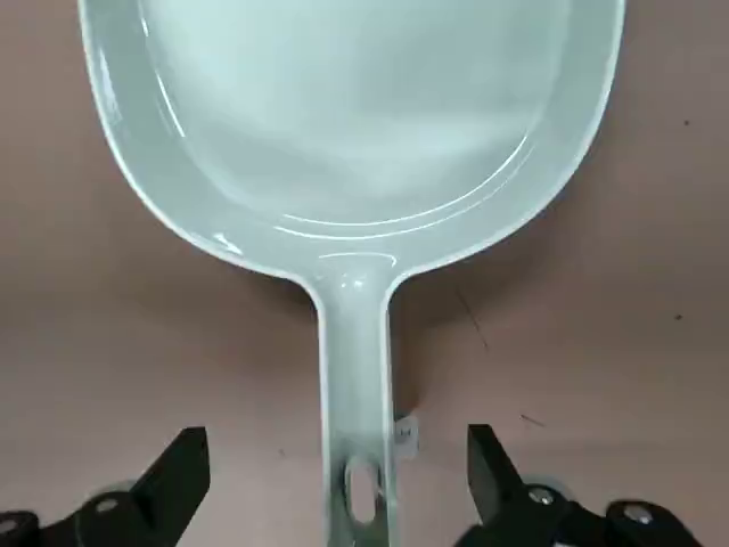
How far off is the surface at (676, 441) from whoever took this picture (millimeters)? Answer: 255 millimeters
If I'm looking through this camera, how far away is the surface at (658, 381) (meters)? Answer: 0.25 meters
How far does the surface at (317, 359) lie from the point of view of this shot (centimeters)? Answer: 26 centimeters
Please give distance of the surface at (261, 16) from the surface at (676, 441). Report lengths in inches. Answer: 13 inches
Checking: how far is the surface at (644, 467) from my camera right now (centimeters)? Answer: 26 centimeters
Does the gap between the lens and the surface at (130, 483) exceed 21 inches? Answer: no
